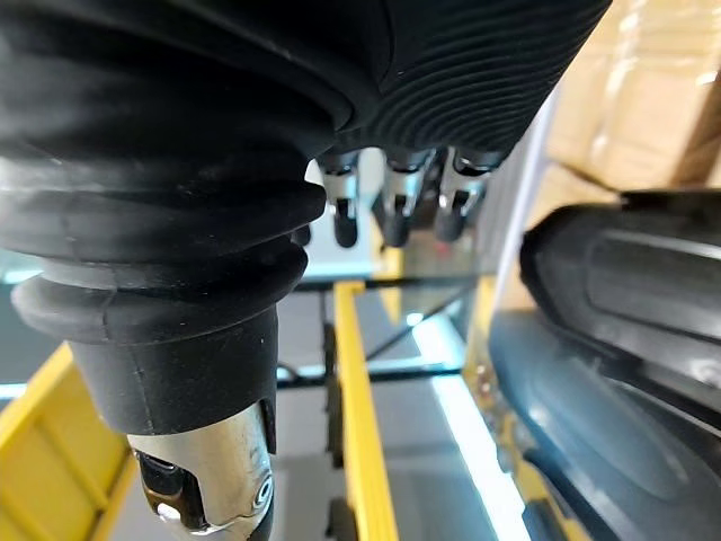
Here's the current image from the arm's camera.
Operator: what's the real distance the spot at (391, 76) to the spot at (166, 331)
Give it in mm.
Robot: Approximately 66 mm.
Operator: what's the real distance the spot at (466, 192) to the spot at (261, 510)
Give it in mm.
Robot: Approximately 154 mm.
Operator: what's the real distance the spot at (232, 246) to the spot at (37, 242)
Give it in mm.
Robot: Approximately 30 mm.
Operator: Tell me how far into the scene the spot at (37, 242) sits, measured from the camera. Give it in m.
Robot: Approximately 0.054 m.
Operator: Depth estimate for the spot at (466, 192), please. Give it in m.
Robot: Approximately 0.165 m.
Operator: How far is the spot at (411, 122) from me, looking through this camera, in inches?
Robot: Approximately 3.4 in.
